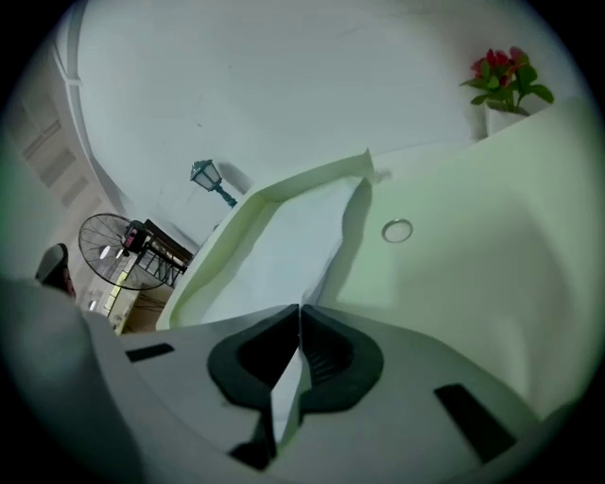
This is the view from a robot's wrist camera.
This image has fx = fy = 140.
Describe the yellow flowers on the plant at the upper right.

The flowers on that plant are red, not yellow.

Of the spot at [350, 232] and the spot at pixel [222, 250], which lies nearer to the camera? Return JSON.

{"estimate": "spot at [350, 232]"}

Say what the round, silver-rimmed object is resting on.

It is resting on the pale green surface.

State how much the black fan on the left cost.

The photo can't show what the fan cost, so I can't tell.

